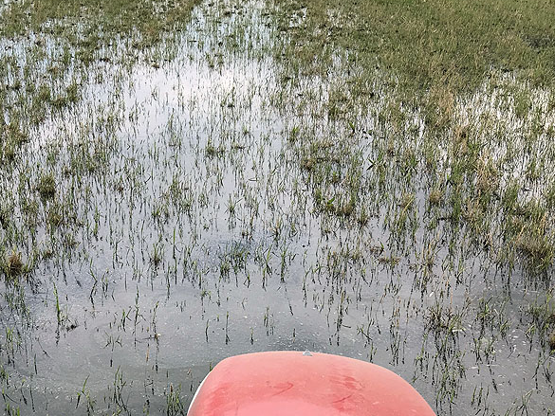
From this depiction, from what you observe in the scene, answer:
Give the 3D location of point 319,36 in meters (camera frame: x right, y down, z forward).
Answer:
(0.71, -2.97, 12.02)

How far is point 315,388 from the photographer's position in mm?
2416

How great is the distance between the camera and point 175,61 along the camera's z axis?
10113 millimetres

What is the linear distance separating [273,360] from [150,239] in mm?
2468

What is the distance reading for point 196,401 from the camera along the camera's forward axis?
2.52 m

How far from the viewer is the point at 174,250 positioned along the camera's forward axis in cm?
475

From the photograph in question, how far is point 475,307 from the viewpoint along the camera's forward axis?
4250mm

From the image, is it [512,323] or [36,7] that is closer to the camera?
[512,323]

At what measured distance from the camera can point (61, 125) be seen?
7045mm

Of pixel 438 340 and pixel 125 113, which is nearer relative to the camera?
pixel 438 340

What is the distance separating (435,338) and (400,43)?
324 inches

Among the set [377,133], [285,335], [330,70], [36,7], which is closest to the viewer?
[285,335]

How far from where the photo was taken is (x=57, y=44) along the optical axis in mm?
10891

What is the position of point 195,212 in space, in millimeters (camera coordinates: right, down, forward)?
(-640, 37, 5369)

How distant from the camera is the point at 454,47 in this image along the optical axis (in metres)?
11.1

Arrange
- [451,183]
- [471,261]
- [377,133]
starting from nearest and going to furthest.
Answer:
[471,261]
[451,183]
[377,133]

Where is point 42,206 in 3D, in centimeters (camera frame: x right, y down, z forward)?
(-183, -1, 526)

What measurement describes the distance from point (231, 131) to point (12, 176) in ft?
7.72

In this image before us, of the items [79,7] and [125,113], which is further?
[79,7]

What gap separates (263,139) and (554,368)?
12.9 feet

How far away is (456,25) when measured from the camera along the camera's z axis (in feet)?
42.7

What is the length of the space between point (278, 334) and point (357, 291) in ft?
2.43

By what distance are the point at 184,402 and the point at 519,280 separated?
2415mm
